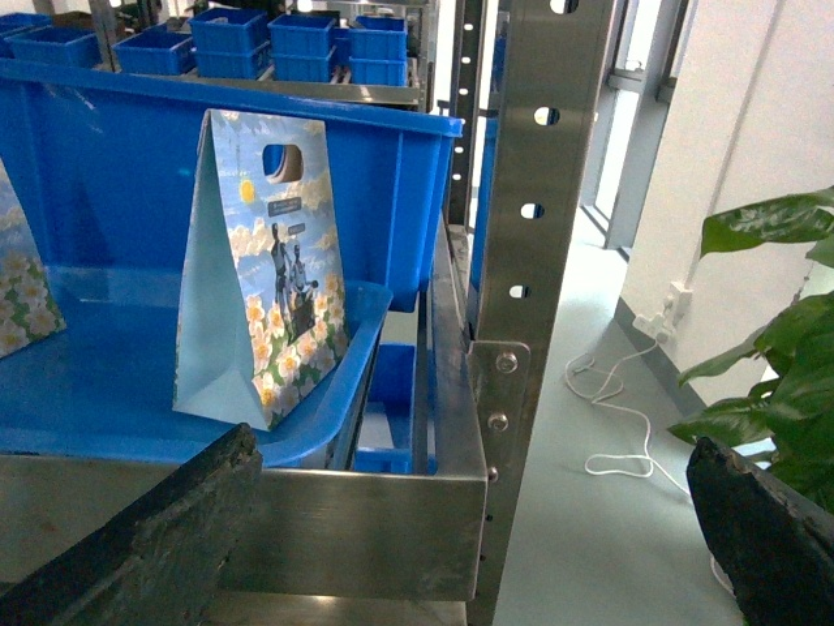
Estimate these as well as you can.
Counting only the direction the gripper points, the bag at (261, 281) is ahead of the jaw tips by 0.16 m.
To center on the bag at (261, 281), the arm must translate left.
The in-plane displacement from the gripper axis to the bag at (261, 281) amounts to 0.10 m to the left and 0.04 m down.
